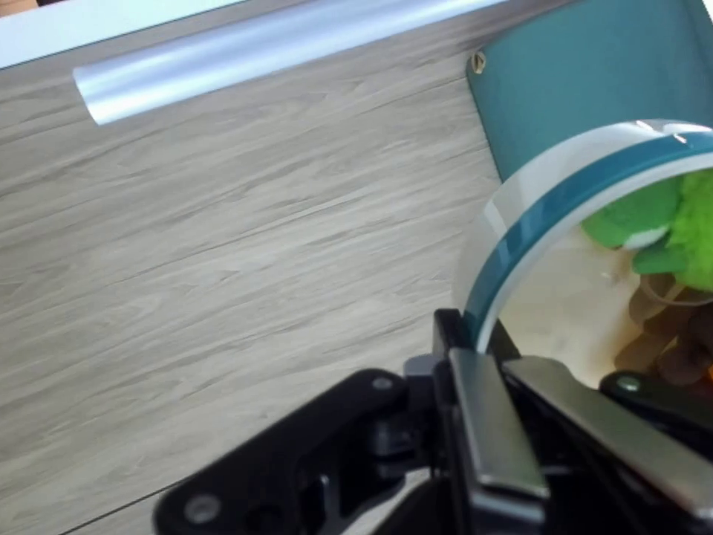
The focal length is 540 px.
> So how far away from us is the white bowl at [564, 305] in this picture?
0.18 m
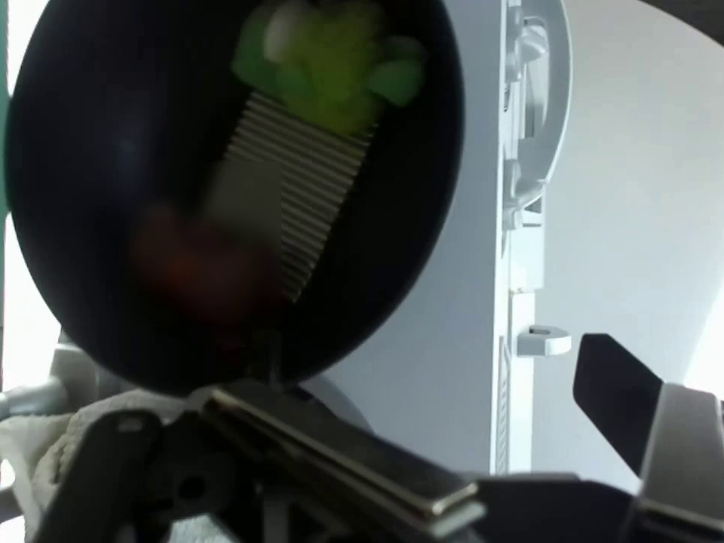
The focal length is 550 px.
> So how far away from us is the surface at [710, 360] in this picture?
0.59 m
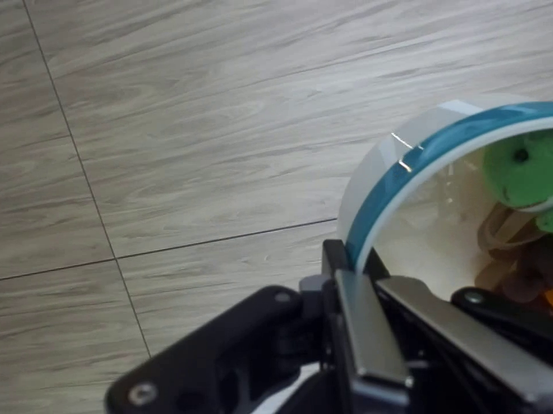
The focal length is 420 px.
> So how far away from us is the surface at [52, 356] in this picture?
1.77 m
